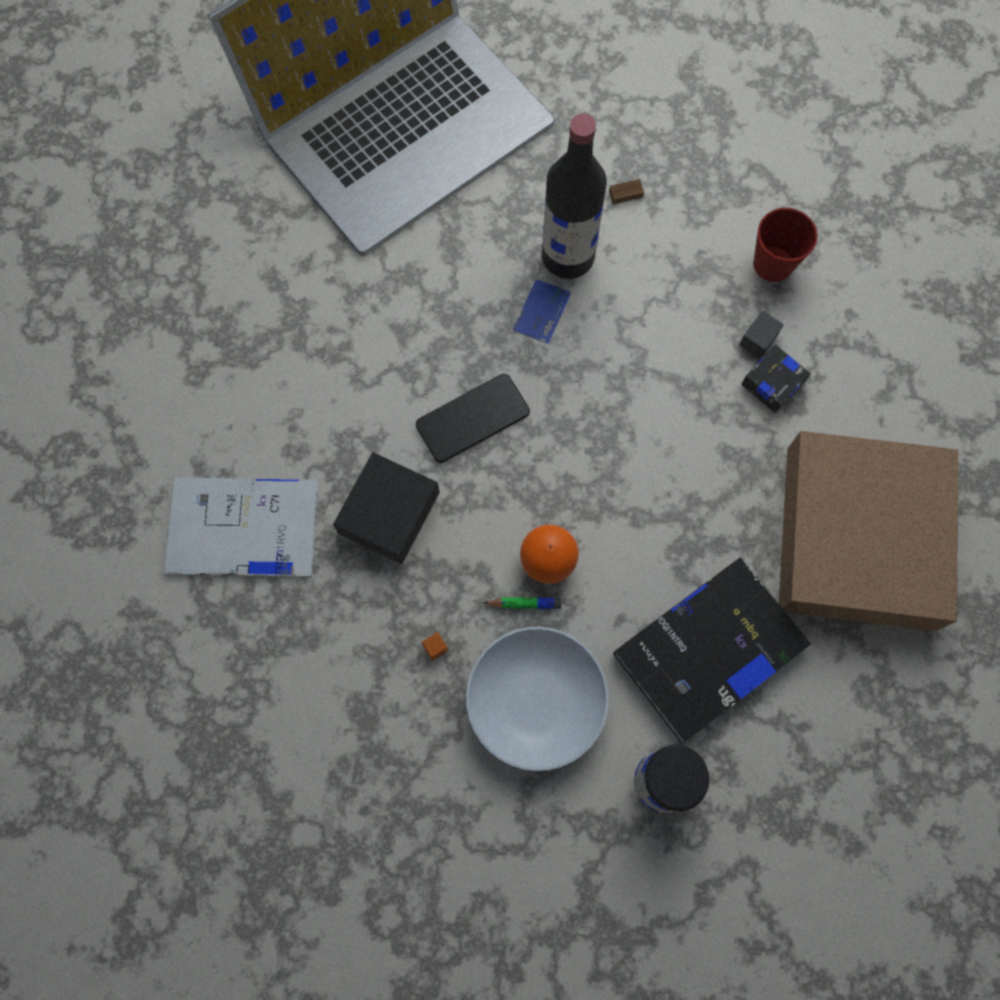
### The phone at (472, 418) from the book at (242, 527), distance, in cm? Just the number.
34

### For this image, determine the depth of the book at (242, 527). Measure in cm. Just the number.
143

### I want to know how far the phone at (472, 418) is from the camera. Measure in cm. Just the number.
147

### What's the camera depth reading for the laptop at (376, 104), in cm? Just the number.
161

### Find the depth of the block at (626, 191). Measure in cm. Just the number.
156

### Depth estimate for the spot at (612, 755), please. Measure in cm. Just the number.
135

